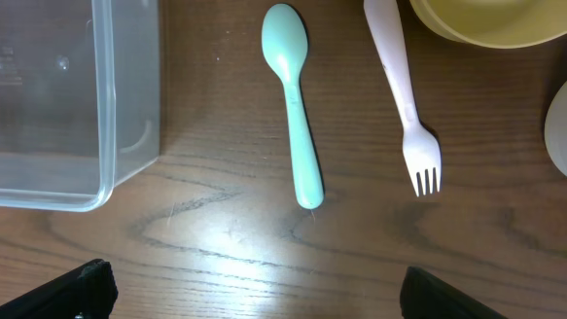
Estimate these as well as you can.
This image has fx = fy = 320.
Please report the distance between the fingertips and the spoon at (285, 37). Reply in plain English. Measured at the fingertips, my distance to the spoon at (285, 37) is 195 mm.
Please report the distance between the fingertips and the yellow bowl at (490, 23). Reply in plain English. Measured at the fingertips, my distance to the yellow bowl at (490, 23) is 249 mm.
Please report the distance between the fingertips and the pale fork at (421, 146). Reply in plain English. Measured at the fingertips, my distance to the pale fork at (421, 146) is 197 mm.
